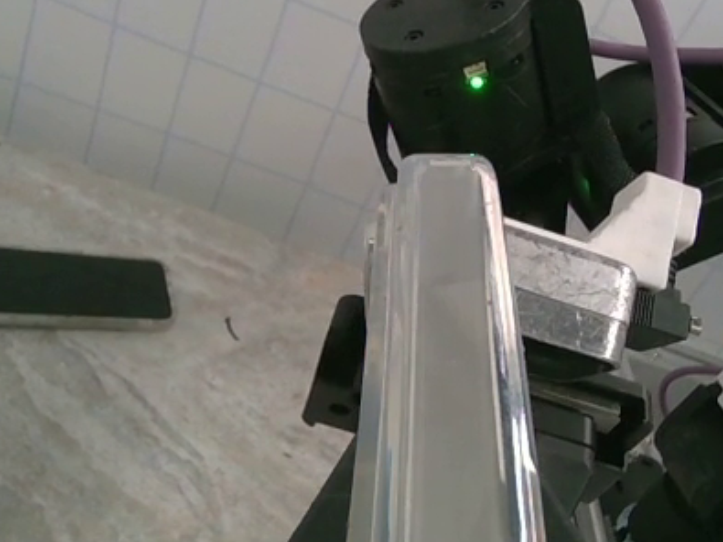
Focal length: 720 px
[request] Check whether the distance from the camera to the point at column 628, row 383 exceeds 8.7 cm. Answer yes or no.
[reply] Yes
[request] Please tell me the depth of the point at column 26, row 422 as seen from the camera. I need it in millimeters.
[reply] 451 mm
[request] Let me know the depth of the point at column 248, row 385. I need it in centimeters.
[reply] 53.6 cm
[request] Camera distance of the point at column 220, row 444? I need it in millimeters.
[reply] 489 mm
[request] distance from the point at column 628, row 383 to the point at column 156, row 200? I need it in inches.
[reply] 21.4 in
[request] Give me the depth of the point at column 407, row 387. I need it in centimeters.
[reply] 6.9 cm
